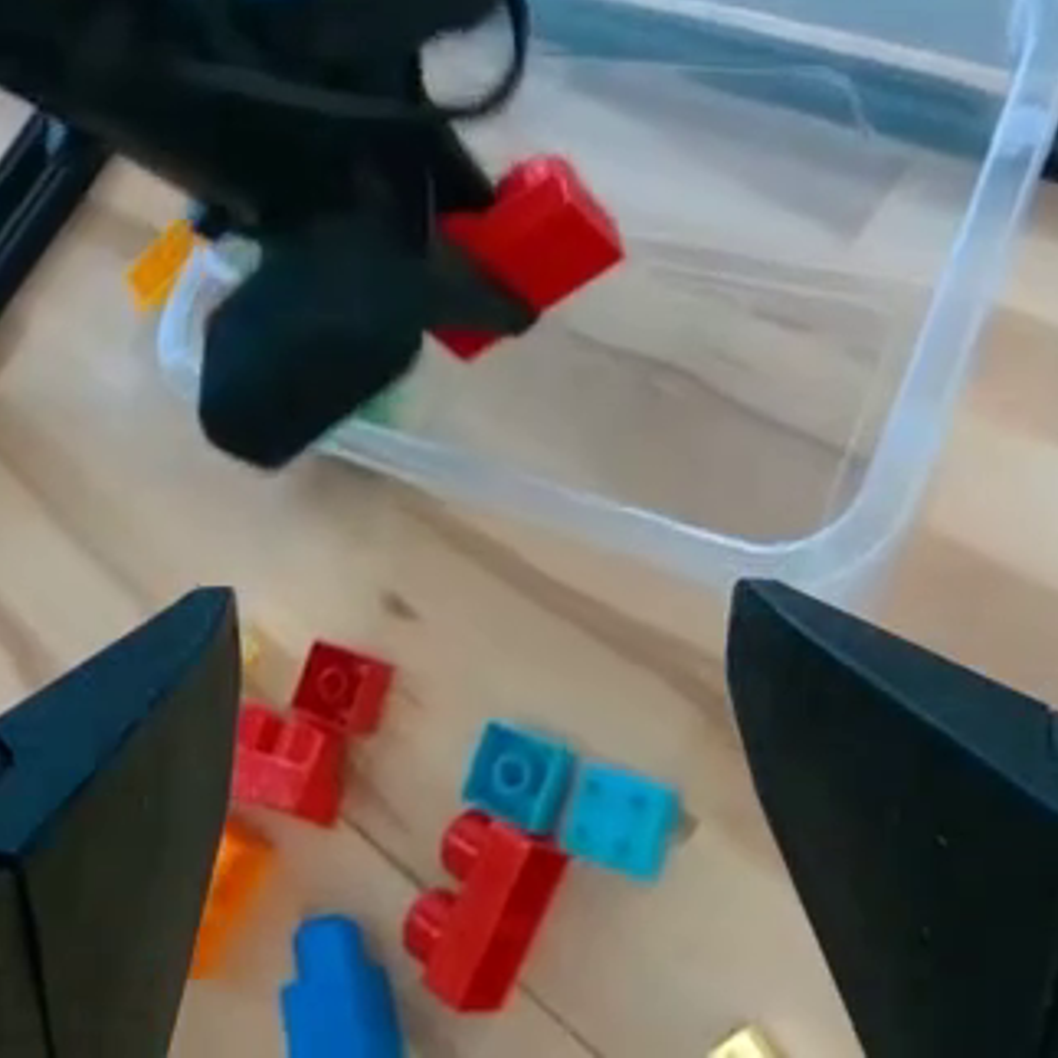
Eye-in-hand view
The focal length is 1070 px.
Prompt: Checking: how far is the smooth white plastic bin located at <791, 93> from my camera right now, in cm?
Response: Maybe 46.7 cm.

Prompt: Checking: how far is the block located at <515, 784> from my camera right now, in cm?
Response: Maybe 39.6 cm.

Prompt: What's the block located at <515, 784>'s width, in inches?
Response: 1.4 in wide.

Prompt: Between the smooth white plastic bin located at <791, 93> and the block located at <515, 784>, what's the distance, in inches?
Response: Close to 12.5 in.

